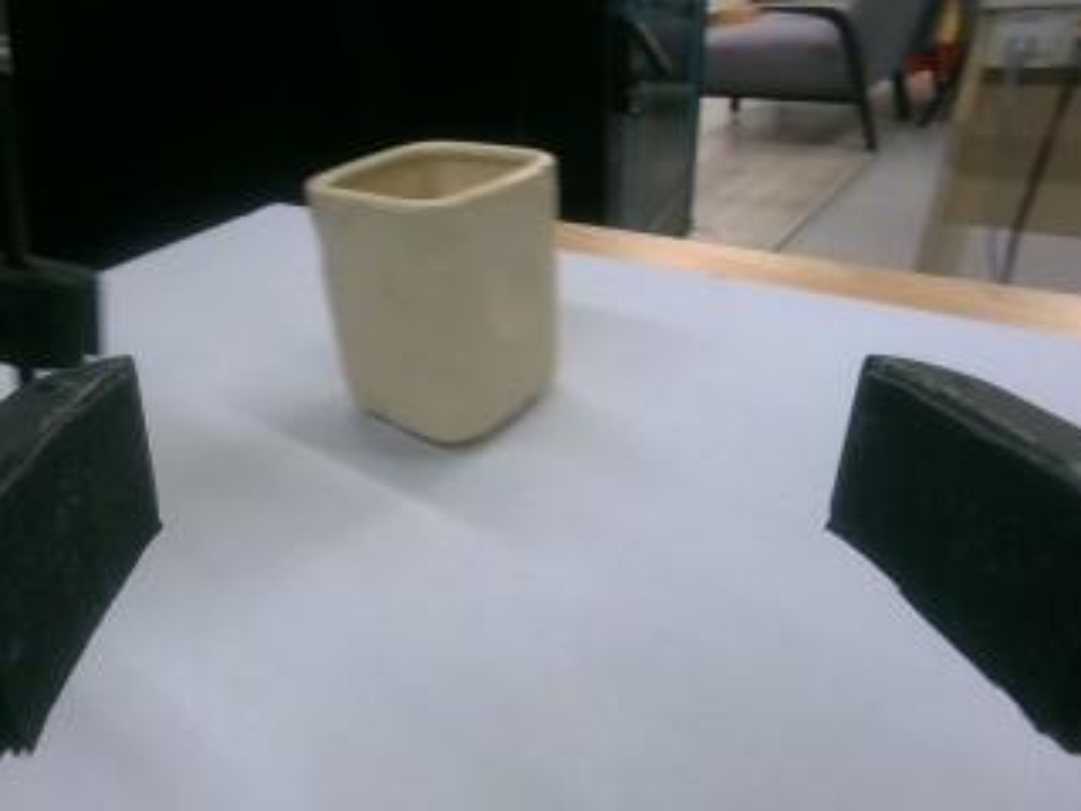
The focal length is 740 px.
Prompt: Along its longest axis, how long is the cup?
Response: 5.3 inches

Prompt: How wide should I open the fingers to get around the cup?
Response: 3.7 inches

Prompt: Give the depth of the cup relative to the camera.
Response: 10.1 inches

